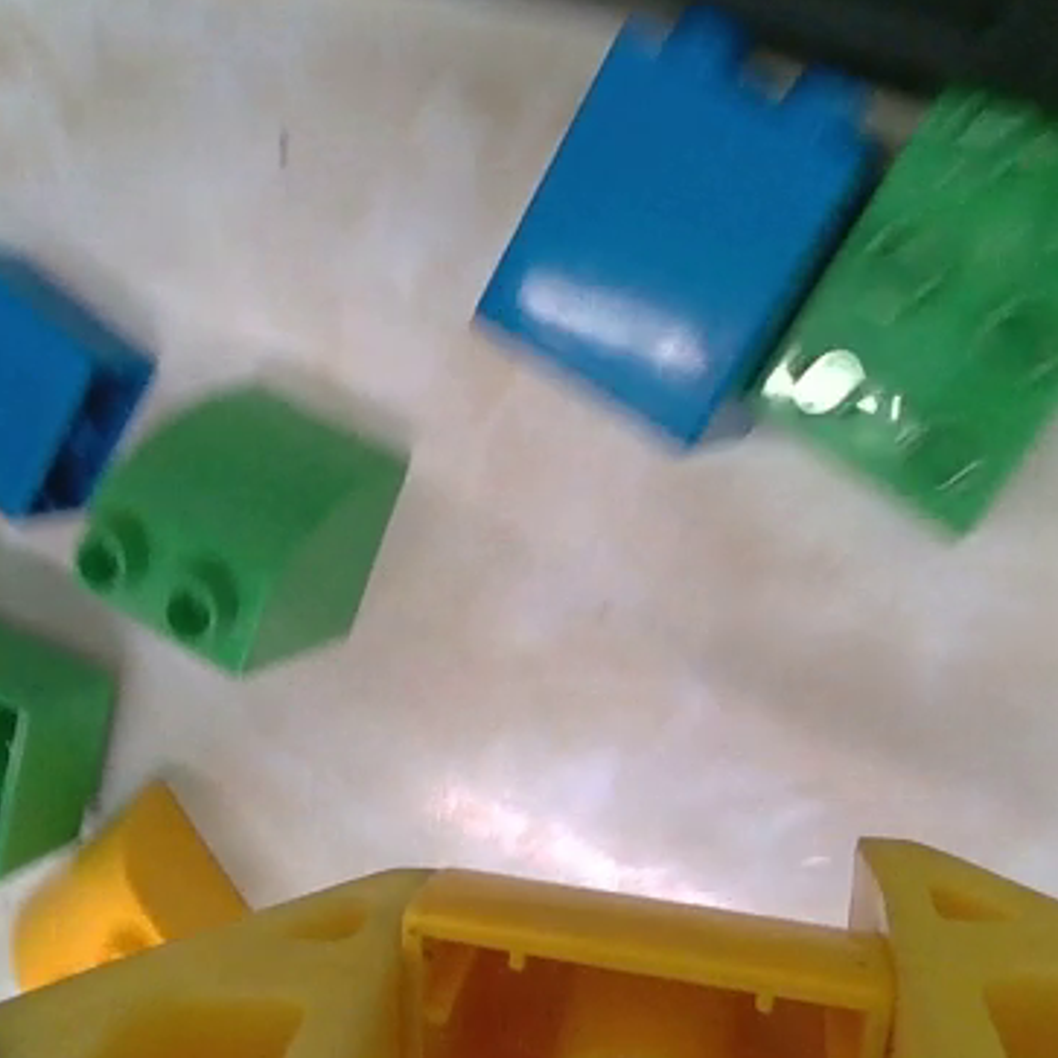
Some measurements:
Q1. If the picture stays fixed, which way must the frame move to put the blue brick at [689, 211] in the centre, left or right?
A1. right

Q2. After flipping this image so top swaps with bottom, is the yellow block at [144, 887] on the left or right?
A2. left

Q3. If the robot shifts sideways to the camera's right, does it go away from or toward the blue brick at [689, 211]?
A3. toward

